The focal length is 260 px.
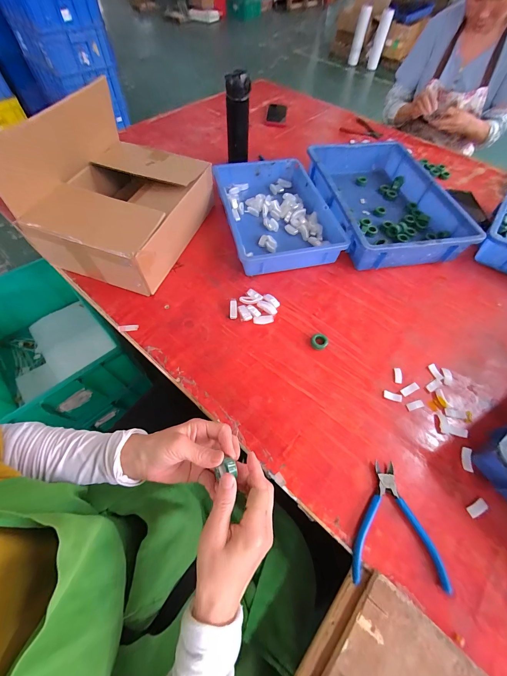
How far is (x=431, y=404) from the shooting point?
44.6 cm

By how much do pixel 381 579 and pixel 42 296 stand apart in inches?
49.32

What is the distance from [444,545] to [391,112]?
1.52m

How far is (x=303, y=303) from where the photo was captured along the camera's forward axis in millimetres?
549

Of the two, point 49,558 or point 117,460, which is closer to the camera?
point 49,558

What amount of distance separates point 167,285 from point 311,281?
317 millimetres

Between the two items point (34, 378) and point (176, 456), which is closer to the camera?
point (176, 456)

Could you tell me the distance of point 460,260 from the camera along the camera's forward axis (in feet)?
2.12

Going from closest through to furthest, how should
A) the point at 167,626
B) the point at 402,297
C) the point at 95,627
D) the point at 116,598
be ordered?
the point at 95,627, the point at 116,598, the point at 167,626, the point at 402,297

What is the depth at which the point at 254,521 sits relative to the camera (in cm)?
26.7

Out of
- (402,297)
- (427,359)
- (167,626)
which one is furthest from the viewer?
(402,297)

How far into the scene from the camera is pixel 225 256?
62.3cm

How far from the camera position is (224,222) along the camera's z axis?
689 mm

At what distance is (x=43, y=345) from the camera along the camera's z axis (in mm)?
1007

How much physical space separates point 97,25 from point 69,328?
1.95 m

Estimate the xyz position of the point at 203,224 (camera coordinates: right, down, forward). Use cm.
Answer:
(-13.0, -29.4, 67.7)

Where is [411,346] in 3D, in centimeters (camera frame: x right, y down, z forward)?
(30.9, 1.7, 51.1)

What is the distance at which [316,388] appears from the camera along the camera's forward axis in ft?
1.50

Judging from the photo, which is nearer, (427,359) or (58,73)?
(427,359)

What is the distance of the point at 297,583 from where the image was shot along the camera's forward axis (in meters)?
0.41

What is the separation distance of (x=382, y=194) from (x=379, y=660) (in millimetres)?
928

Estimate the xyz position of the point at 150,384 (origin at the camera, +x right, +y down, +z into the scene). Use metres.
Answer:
(-0.376, 0.170, 0.958)

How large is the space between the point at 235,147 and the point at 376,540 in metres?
0.95
